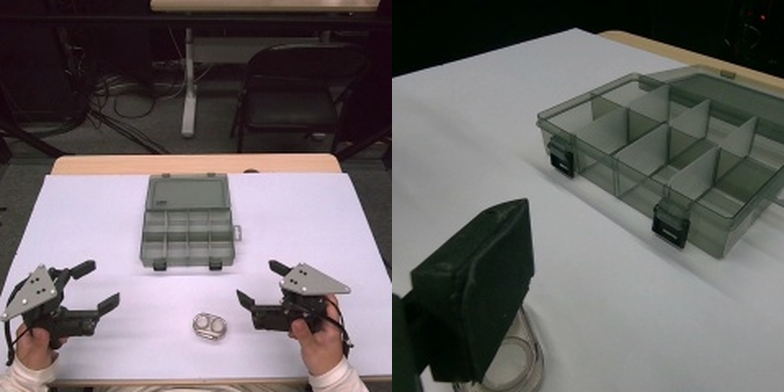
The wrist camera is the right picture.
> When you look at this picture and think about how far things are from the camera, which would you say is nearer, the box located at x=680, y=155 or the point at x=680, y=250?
The point at x=680, y=250, by the look of it.
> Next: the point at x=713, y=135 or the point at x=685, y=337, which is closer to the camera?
I'd say the point at x=685, y=337.
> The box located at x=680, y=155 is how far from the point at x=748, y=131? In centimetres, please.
About 6.2cm.
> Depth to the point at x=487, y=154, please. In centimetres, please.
That's 35.1cm.
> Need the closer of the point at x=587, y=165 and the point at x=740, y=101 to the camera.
The point at x=587, y=165, by the look of it.
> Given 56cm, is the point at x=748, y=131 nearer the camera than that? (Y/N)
Y
